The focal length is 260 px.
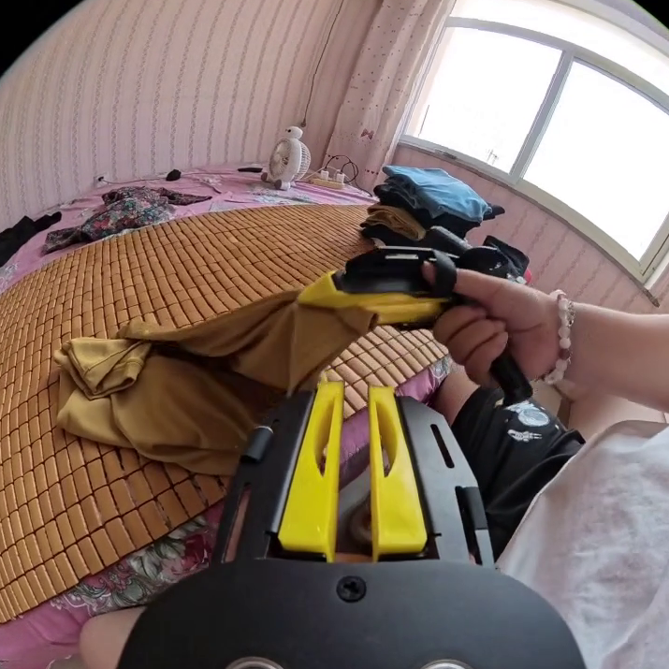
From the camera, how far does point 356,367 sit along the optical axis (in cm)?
39.5

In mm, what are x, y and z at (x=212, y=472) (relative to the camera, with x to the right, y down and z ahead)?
(-131, 137, 235)

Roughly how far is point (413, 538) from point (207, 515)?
0.832 feet

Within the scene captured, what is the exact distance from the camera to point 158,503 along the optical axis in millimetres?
200

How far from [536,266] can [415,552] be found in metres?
1.74

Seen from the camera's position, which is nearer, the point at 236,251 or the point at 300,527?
the point at 300,527

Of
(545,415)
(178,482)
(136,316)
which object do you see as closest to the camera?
(178,482)

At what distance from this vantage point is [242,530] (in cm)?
5.5

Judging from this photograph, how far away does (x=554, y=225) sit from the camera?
3.667ft

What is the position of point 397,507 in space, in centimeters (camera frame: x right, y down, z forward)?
(1.7, 4.7, 6.1)

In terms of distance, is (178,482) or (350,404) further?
(350,404)

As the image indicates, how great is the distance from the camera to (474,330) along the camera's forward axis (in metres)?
0.18

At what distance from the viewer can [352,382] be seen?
37.1cm

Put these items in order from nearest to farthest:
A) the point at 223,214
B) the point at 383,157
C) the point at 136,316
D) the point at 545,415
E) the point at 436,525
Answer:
1. the point at 436,525
2. the point at 545,415
3. the point at 136,316
4. the point at 223,214
5. the point at 383,157

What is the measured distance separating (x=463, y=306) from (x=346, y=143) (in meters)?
2.25

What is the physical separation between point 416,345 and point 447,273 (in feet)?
0.99

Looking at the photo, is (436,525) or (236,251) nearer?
(436,525)

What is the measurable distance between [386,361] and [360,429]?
12.7cm

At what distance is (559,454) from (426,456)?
0.849 feet

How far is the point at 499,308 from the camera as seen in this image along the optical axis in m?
0.17

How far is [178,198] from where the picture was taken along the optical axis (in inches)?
34.50

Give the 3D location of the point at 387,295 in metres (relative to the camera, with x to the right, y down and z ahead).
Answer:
(0.037, -0.028, 0.184)

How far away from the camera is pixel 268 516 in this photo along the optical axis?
2.32 inches
